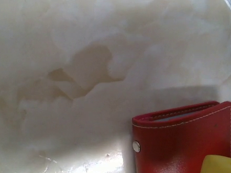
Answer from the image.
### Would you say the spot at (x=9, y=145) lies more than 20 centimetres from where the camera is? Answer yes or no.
No

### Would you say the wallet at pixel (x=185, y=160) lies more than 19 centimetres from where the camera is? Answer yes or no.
No

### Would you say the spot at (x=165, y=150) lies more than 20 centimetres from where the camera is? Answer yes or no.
No

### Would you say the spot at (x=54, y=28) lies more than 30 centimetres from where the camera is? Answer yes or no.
No

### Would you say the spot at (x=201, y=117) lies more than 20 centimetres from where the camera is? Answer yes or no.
No

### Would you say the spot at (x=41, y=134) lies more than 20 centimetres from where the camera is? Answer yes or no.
No

